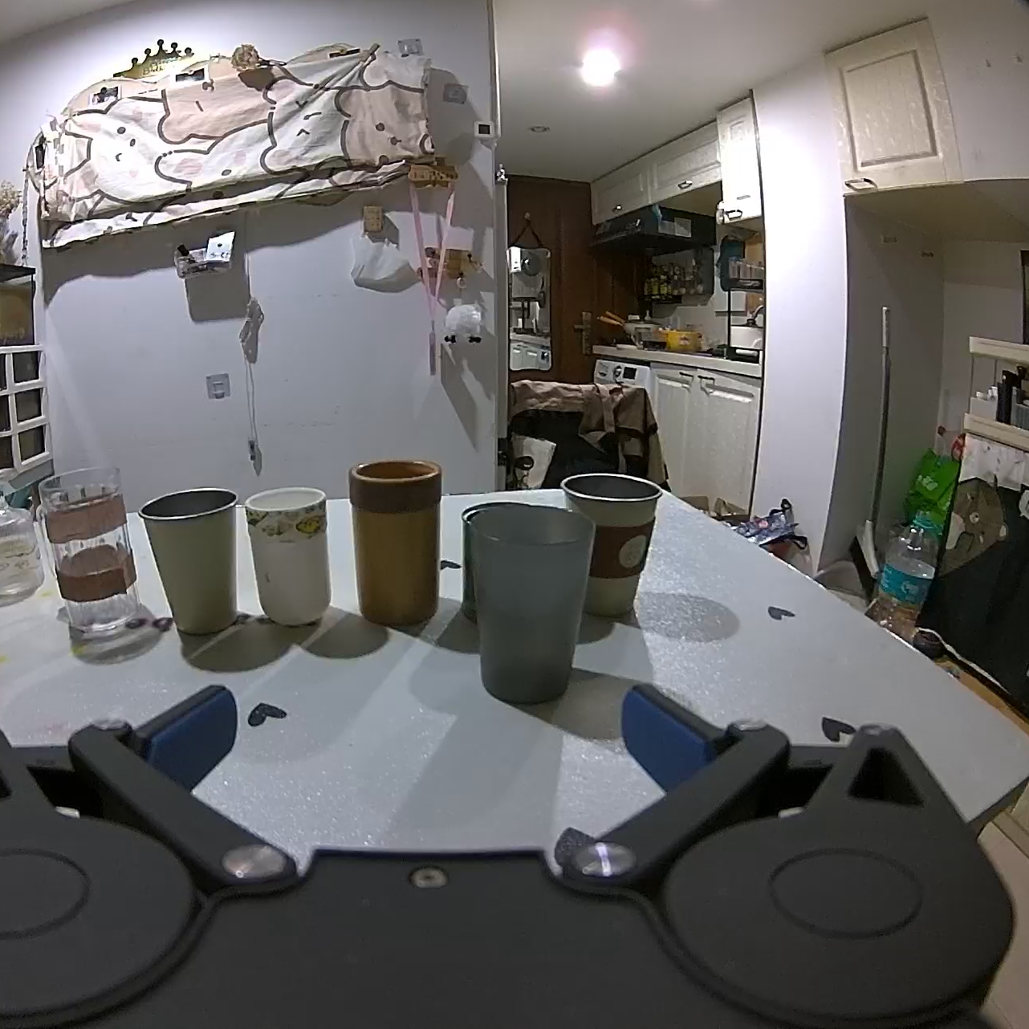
Actual length of the grey metal cup at [530, 552], please. Give it in cm.
12.5 cm
Estimate the distance from the camera to the grey metal cup at [530, 552]. Give it in cm.
32.9 cm
I'm curious how wide the grey metal cup at [530, 552] is. Give it in cm.
6.4 cm
